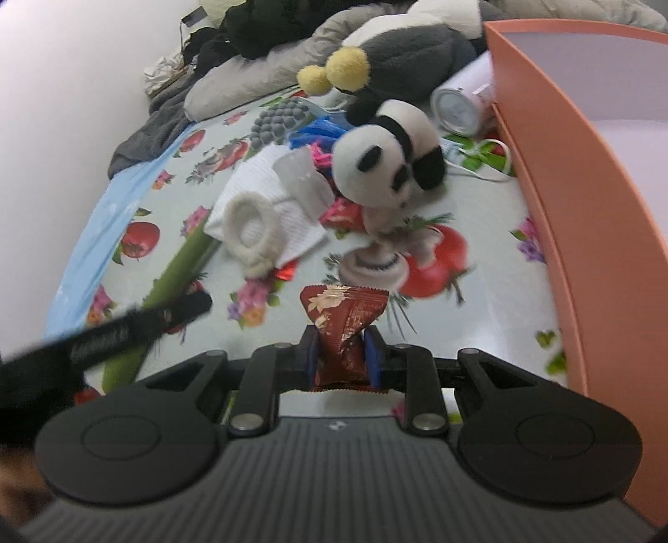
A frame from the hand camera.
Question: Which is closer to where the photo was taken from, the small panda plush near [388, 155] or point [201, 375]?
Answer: Point [201, 375]

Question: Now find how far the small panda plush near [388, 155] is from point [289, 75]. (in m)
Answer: 0.444 m

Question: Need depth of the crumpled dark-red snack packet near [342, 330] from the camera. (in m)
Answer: 0.149 m

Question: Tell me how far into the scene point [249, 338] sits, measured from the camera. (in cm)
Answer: 24.7 cm

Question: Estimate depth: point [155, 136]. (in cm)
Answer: 64.0 cm

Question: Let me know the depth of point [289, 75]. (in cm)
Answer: 51.2 cm

